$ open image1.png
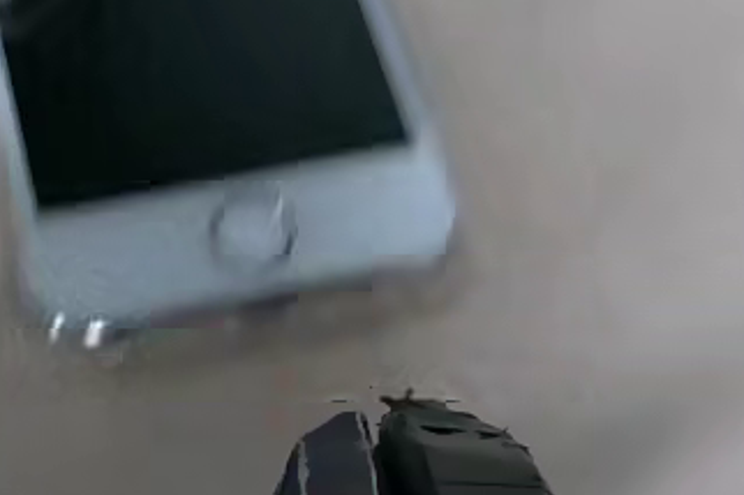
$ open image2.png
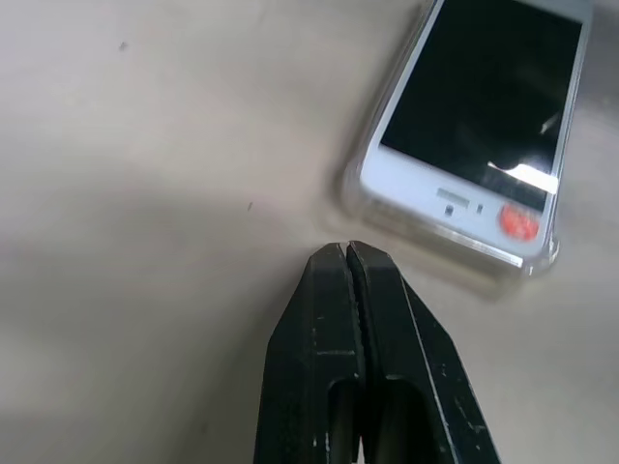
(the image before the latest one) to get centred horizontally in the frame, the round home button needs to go right.
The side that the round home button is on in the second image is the right.
